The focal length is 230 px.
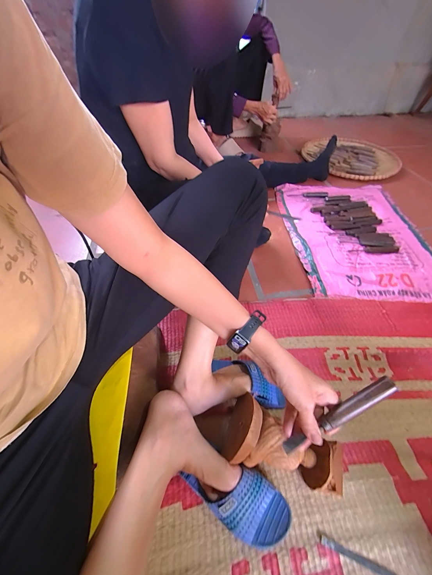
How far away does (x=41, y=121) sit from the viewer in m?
0.164

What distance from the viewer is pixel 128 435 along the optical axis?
397 mm

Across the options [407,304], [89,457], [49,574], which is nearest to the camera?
[49,574]

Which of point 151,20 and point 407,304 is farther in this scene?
point 407,304

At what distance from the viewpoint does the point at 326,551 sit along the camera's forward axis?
1.190ft

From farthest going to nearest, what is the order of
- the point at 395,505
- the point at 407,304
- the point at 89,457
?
the point at 407,304 → the point at 395,505 → the point at 89,457

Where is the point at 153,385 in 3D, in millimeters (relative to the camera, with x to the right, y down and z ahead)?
(-124, 195, 465)

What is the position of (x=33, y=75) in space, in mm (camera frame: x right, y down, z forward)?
(-119, -138, 152)

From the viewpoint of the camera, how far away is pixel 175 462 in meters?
0.334

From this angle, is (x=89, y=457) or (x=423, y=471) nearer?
(x=89, y=457)

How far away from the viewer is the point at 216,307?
32.4 cm

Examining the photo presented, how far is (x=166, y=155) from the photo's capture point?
563 mm

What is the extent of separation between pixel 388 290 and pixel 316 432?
1.892ft

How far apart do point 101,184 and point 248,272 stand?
572 millimetres

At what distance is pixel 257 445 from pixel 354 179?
1277 mm

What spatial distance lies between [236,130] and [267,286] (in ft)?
3.793

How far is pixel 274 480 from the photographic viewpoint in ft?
1.376

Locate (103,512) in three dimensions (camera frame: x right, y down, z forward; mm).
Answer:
(-146, 293, 303)

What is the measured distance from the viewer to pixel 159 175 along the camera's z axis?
618mm

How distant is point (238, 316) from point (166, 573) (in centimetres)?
39.7

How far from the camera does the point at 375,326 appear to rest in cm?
61.2

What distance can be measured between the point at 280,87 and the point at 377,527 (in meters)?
1.606

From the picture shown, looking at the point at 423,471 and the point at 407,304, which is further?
the point at 407,304
